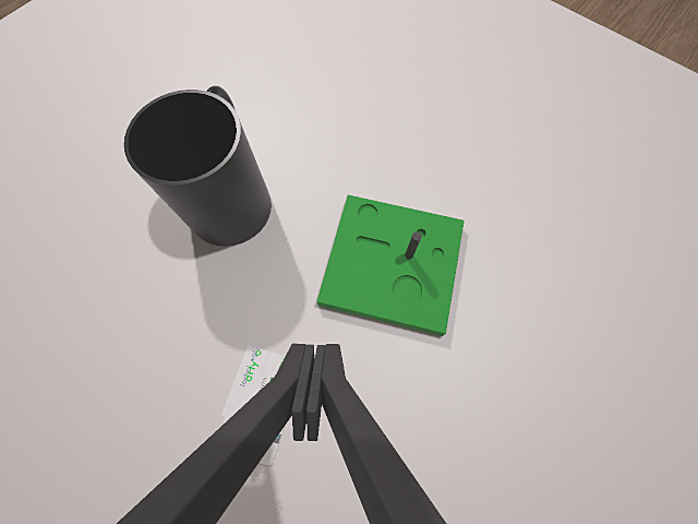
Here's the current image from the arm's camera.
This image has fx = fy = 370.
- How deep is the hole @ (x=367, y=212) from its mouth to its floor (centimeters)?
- 0.3 centimeters
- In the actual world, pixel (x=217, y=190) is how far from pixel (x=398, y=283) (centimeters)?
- 17.5 centimeters
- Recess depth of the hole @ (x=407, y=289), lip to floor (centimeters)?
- 0.3 centimeters
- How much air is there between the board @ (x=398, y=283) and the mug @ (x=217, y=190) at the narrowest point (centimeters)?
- 7.3 centimeters
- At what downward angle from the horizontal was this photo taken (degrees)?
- 70°
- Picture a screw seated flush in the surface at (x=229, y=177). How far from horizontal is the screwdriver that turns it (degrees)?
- 0°
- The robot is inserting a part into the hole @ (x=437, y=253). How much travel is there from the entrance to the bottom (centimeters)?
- 0.3 centimeters
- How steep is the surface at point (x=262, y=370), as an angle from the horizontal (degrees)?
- 0°
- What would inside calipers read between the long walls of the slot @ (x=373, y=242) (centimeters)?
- 0.8 centimeters
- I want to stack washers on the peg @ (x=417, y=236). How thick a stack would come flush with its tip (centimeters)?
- 4.4 centimeters
